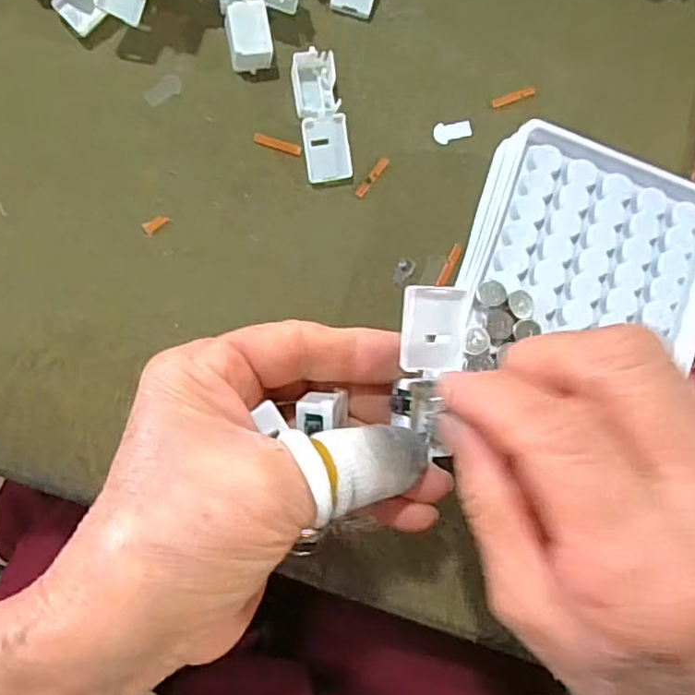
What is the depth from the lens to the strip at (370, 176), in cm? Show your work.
Edge pixels: (387, 158), (356, 197)
Real span across the view ≈ 2.2 cm
Apparent span = √((387 - 356)² + (197 - 158)²) = 50 px
Focal length ≈ 600 px
Distance = focal length · real span / apparent span = 600 · 2.2 / 50 = 26.4 cm
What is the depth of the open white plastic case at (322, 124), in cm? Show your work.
Edge pixels: (309, 47), (332, 184)
Real span across the view ≈ 6.1 cm
Apparent span = √((332 - 309)² + (184 - 47)²) = 139 px
Distance = focal length · real span / apparent span = 600 · 6.1 / 139 = 26.3 cm
